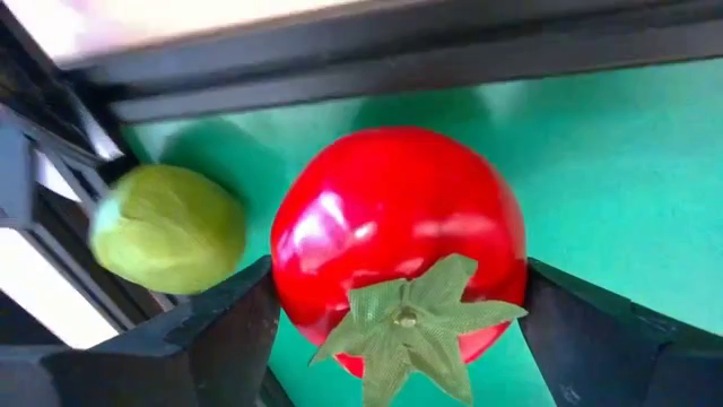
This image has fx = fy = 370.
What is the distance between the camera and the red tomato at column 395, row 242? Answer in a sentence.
From the lens, the red tomato at column 395, row 242 is about 7.9 cm away.
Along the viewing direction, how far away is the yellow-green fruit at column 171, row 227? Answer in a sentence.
Looking through the camera, the yellow-green fruit at column 171, row 227 is about 11.9 cm away.
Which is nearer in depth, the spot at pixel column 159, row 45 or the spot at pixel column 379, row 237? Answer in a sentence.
The spot at pixel column 159, row 45 and the spot at pixel column 379, row 237 differ in depth, and the closer of them is the spot at pixel column 379, row 237.
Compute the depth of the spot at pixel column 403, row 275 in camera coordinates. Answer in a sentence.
The spot at pixel column 403, row 275 sits 8.0 cm from the camera.
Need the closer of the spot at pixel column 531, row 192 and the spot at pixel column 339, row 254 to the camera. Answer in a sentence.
Of the spot at pixel column 531, row 192 and the spot at pixel column 339, row 254, the one in front from the camera's view is the spot at pixel column 339, row 254.
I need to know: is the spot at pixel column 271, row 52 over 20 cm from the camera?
no
